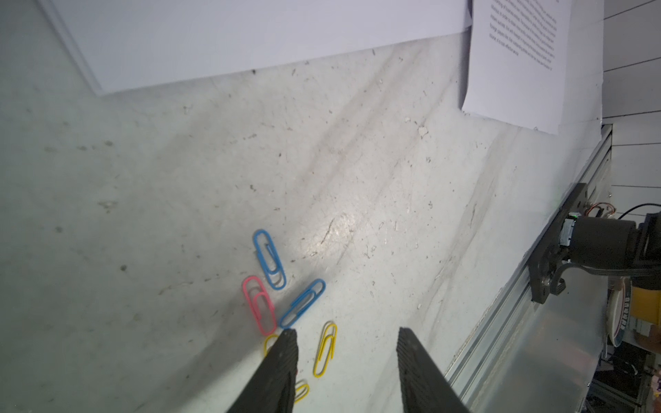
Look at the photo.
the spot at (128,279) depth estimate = 7.9 cm.
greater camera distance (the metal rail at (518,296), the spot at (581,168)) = The spot at (581,168).
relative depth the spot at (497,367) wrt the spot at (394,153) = 12.1 cm.
